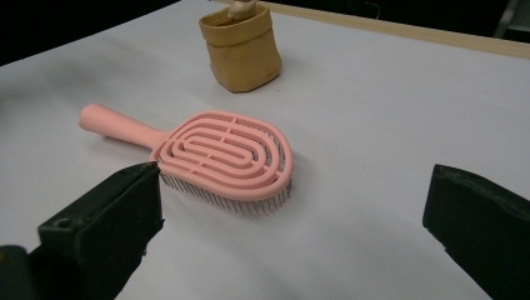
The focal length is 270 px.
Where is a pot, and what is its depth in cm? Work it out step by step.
Location: (243, 53)
Edge pixels: (209, 55), (274, 38)
Size in pixels = sqrt((274 - 209)^2 + (55 - 38)^2) = 67 px
Real size ≈ 7.4 cm
Depth = focal length * real size / size in pixels = 270 * 7.4 / 67 = 29.8 cm
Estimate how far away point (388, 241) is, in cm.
17.1
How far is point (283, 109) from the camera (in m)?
0.286
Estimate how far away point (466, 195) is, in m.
0.072
